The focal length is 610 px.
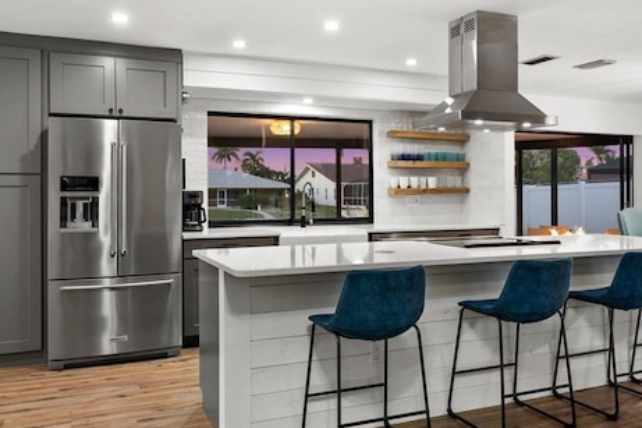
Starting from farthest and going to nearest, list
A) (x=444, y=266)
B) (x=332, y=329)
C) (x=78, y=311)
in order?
(x=78, y=311) → (x=444, y=266) → (x=332, y=329)

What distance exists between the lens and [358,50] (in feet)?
16.7

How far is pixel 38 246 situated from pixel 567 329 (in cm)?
379

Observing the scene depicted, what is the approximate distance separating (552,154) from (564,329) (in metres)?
5.29

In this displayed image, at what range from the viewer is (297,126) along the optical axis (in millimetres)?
6403

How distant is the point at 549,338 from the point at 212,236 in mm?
2735

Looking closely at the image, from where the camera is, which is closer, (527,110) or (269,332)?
(269,332)

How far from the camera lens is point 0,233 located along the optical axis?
4.57m

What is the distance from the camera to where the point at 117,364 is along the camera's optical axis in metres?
4.70

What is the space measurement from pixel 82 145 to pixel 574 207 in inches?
260

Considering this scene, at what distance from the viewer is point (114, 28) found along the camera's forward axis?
4430mm

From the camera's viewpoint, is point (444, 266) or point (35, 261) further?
point (35, 261)

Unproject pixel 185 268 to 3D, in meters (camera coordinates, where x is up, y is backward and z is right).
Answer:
(-0.45, -5.09, -1.11)

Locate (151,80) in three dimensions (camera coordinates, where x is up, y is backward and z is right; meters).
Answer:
(1.08, -4.95, -1.37)

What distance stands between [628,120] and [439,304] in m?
5.65

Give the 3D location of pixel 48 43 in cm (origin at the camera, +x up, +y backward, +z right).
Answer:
(128, -464, -206)

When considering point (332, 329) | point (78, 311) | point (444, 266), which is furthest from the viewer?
point (78, 311)

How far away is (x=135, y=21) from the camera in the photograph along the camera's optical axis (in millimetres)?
4263

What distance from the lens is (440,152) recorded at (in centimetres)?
697

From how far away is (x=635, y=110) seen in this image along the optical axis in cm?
771

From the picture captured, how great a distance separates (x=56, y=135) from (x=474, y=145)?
446cm

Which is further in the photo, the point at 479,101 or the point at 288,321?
the point at 479,101

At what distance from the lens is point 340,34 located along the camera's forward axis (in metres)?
4.57
